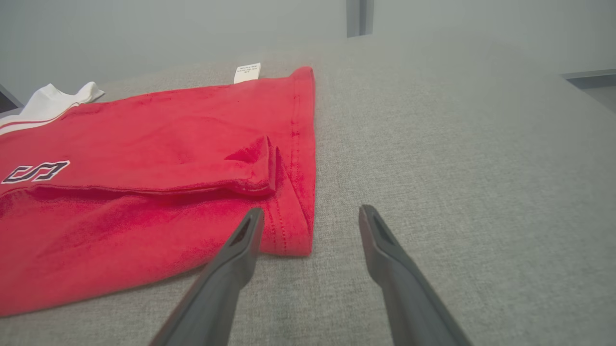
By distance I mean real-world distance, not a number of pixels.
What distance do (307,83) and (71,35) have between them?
713mm

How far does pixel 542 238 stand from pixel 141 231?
0.224 metres

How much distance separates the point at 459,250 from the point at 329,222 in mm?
70

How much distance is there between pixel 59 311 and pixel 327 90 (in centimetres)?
24.9

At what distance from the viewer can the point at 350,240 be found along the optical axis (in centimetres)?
13.2

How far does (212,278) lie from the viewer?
6.9cm

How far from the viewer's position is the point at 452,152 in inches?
6.44

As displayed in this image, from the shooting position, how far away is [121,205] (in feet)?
0.472

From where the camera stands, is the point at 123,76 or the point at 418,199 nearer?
the point at 418,199

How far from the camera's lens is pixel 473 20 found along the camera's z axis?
0.577 m

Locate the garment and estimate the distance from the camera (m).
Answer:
[144,192], 0.138 m

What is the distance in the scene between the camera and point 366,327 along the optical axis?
109mm

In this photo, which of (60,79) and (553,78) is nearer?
(553,78)

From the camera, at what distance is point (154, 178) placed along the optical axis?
14.3cm

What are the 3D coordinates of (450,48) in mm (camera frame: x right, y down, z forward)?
(163, -165, 265)

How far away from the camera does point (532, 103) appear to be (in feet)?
0.621

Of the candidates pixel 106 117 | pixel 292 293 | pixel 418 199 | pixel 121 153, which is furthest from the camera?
pixel 106 117

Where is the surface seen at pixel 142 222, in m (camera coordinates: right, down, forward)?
(-0.100, 0.018, 0.143)
